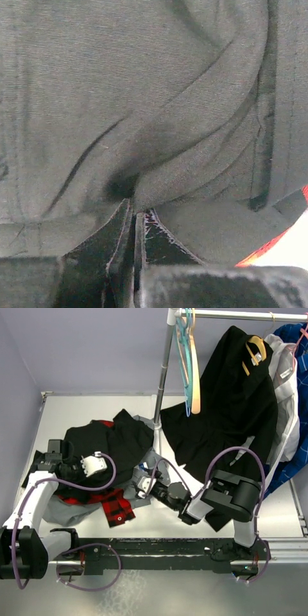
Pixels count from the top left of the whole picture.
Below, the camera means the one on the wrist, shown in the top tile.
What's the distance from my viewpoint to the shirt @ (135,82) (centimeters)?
11.9 centimeters.
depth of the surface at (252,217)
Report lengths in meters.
0.157 meters.
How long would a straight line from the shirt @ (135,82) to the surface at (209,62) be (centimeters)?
3.1 centimeters.
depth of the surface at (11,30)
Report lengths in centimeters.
10.9 centimeters.
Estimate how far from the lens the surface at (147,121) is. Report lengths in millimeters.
125 millimeters.
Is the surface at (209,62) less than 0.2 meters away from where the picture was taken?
Yes.
